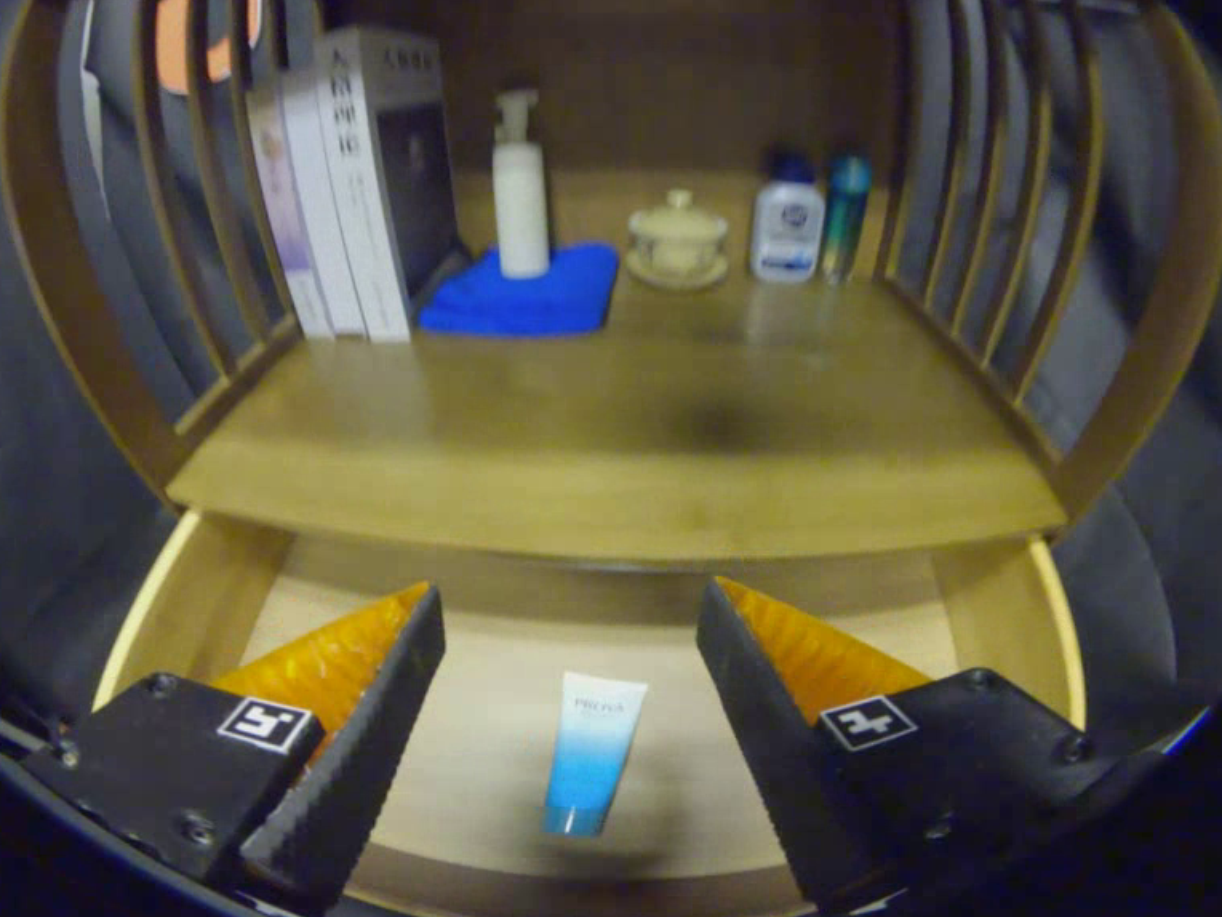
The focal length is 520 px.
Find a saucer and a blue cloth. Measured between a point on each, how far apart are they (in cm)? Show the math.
Saucer: at (666, 280), depth ≈ 40.7 cm
Blue cloth: at (520, 293), depth ≈ 38.0 cm
Offset in the image plane ≈ 11.6 cm
Depth offset = 40.7 − 38.0 = 2.7 cm
Straight-line distance = √(offset in the image plane² + depth offset²) = √(11.6² + 2.7²) = 11.9 cm
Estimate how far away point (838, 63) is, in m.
0.334
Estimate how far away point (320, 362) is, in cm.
34.7
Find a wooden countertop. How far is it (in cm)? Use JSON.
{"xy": [629, 448], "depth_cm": 25.1}
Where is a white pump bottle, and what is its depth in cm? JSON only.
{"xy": [520, 192], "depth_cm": 40.8}
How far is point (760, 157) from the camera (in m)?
0.413
